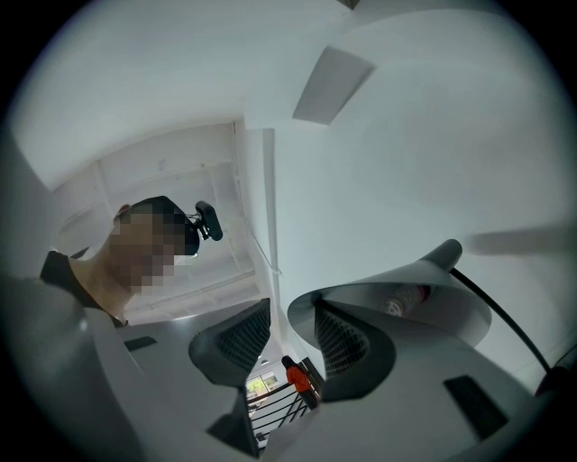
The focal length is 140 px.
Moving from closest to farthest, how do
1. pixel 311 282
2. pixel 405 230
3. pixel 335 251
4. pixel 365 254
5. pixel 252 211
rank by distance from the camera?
pixel 405 230, pixel 365 254, pixel 335 251, pixel 311 282, pixel 252 211

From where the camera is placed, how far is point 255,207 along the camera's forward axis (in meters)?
1.215

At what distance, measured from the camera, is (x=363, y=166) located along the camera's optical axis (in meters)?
0.322

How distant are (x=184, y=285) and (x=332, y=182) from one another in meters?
3.162

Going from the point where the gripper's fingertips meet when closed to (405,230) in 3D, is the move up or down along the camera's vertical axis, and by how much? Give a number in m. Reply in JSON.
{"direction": "up", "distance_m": 0.057}

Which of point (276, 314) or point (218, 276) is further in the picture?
point (218, 276)

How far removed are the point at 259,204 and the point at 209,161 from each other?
0.879 meters

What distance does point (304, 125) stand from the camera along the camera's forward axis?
461 mm

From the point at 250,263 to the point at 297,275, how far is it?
1.930 metres

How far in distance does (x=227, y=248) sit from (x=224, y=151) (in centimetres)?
156.6

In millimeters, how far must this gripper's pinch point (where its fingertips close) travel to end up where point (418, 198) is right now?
327

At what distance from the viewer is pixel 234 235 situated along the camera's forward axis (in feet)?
6.713

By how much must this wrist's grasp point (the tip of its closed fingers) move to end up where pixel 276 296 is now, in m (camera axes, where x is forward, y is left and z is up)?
(1.570, 0.212, -0.784)

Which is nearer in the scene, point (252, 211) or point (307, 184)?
point (307, 184)

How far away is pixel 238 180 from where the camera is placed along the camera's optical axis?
1.535m

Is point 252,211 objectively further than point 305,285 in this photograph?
Yes

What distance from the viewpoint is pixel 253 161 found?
93.1cm

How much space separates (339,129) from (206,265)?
8.988 feet

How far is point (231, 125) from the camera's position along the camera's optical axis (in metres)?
1.163

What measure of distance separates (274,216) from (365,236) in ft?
2.373

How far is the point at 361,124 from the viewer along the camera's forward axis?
0.910ft

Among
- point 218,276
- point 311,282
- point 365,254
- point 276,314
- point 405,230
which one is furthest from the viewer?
point 218,276

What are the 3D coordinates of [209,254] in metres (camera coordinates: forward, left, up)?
(2.153, 1.460, -0.396)

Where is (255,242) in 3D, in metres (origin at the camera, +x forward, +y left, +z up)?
(1.693, 0.476, -0.127)

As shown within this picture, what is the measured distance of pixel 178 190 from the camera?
1.283 metres

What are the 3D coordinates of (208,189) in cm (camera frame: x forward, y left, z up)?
(147.0, 103.0, 52.8)

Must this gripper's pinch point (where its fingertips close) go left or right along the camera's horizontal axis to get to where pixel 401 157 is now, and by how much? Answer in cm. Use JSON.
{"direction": "right", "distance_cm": 24.6}
